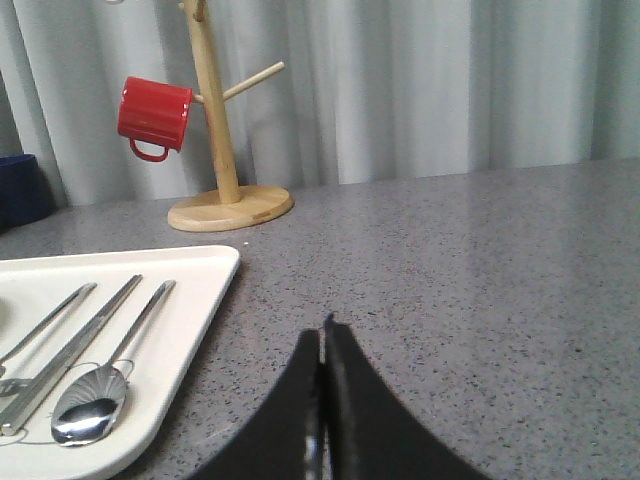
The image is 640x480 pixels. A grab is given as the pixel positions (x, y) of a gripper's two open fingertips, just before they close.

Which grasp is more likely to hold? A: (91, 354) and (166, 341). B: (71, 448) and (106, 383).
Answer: A

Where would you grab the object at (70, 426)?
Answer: [[108, 349], [149, 347]]

